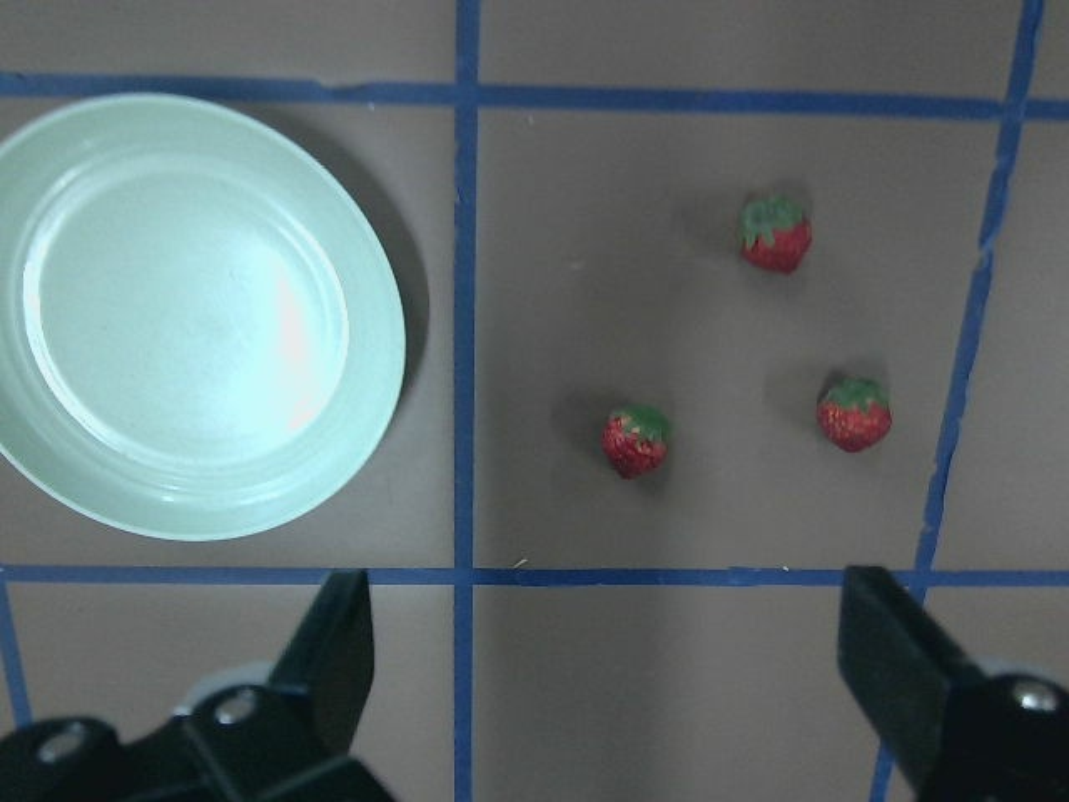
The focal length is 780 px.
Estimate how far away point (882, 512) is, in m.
0.402
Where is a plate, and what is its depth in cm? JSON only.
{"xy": [202, 321], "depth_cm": 35.4}
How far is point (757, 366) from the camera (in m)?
0.375
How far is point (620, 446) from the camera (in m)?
0.360
